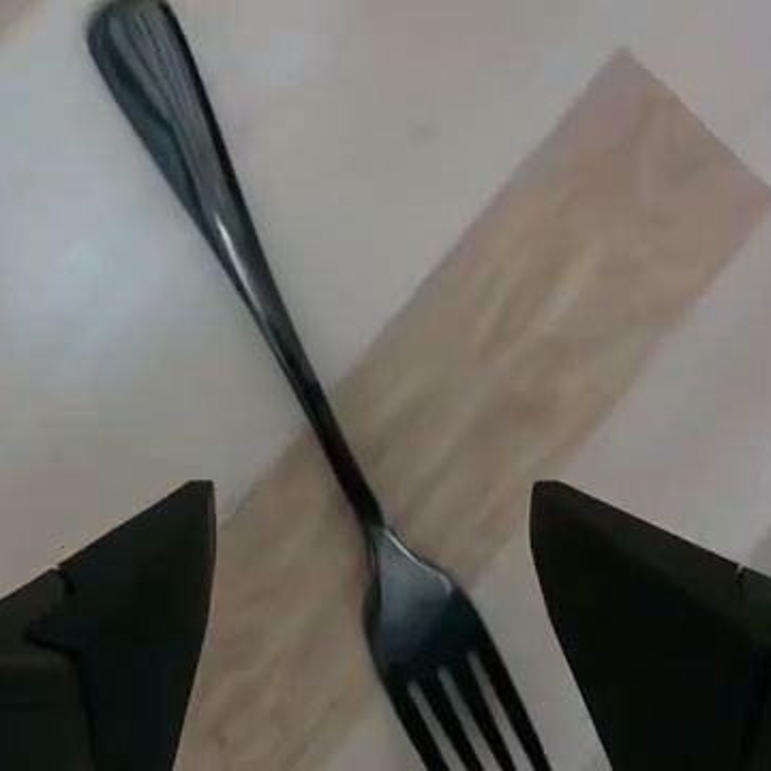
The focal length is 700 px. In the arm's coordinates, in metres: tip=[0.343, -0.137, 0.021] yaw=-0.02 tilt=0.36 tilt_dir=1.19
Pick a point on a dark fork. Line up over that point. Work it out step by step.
Dark fork: pixel (429, 641)
Going straight down, the gripper lands at: (348, 491)
Offset right in the picture ≈ 0.016 m
Offset up in the picture ≈ -0.030 m
Picture right, in the arm's axes = (cos(yaw), sin(yaw)) = (cos(-0.02), sin(-0.02)) = (1.000, -0.020)
Picture up, in the arm's axes = (-sin(yaw), cos(yaw)) = (0.020, 1.000)
Move = offset right · picture right + offset up · picture up = 0.016 · (1.000, -0.020) + (-0.030) · (0.020, 1.000) = (0.015, -0.030) m
Goal = tip + move = (0.343, -0.137) + (0.015, -0.030) = (0.358, -0.167) m
Length of the move = √(0.015² + (-0.030)²) = 0.034 m
Lined up already (within 0.02 m)? 0.034 ≥ 0.02, so no
